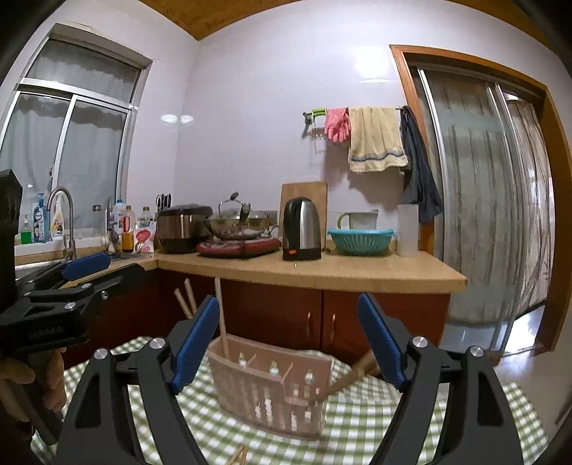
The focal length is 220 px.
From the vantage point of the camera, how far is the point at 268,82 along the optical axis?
1.20 metres

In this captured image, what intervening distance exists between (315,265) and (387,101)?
100.9cm

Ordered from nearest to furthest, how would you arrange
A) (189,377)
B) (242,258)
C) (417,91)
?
(189,377) < (242,258) < (417,91)

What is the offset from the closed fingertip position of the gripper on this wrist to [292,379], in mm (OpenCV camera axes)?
(6, 176, 161)

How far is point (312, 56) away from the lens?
107.4cm

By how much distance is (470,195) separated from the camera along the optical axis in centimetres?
102.6

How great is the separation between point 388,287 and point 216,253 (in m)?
0.64

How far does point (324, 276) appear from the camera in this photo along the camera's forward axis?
574 millimetres

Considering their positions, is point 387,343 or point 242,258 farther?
point 242,258

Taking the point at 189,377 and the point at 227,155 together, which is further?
the point at 227,155

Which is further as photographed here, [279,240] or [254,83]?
[254,83]

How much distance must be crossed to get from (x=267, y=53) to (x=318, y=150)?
3.156ft

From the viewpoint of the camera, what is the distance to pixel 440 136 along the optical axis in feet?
3.04

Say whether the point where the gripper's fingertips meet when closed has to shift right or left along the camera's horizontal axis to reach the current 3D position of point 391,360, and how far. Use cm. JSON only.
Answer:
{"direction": "right", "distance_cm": 4.3}

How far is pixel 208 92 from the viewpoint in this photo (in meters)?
1.39

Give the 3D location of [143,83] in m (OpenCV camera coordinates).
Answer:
(-1.134, -1.236, 1.095)

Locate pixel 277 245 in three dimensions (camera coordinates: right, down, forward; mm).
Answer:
(-49, 18, 1035)

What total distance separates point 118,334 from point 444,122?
2134 millimetres

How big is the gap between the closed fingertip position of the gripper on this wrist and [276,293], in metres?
0.53

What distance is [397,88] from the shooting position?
2.996 feet

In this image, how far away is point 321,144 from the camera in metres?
1.12

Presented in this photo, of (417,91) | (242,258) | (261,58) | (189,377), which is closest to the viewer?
(189,377)

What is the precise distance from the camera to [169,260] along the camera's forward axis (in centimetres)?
81.9

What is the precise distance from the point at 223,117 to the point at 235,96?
0.615 ft

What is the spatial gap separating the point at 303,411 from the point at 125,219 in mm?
1293

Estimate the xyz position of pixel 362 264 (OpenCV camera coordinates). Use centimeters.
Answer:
(25.2, 7.7, 70.6)

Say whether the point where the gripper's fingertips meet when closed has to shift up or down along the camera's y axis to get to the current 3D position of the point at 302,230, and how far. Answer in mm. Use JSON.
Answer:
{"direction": "up", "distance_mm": 75}
